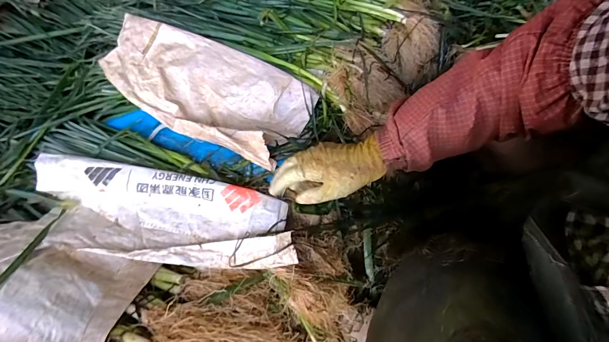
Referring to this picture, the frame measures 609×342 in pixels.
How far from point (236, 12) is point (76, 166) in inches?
18.18

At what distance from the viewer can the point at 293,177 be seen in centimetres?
42.6

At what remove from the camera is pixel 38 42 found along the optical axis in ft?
2.971

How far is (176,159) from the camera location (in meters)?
0.590

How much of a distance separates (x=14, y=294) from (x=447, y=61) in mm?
938

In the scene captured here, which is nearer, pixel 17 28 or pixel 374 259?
pixel 374 259

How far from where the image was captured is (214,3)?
0.734 metres

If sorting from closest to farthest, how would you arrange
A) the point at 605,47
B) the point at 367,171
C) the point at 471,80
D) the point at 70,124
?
the point at 605,47 < the point at 471,80 < the point at 367,171 < the point at 70,124

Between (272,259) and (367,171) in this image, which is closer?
(367,171)

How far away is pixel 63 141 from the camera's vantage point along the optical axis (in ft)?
2.211

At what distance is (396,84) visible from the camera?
671mm

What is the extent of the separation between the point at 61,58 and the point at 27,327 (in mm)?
769

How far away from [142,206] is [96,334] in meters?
0.222

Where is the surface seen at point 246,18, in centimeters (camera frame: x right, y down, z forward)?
(-13.1, -34.3, 71.7)

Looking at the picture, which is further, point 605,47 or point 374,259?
point 374,259

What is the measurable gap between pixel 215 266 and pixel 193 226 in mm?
86

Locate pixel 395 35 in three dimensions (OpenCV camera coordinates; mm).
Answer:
(201, -299, 702)

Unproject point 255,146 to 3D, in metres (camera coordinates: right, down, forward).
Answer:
(-0.088, -0.044, 0.567)

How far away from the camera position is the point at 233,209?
52.9cm

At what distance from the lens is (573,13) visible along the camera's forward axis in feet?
0.927

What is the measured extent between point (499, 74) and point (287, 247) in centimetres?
35.4

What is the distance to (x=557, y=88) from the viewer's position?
0.293 metres

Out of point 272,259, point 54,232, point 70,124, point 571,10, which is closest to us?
point 571,10
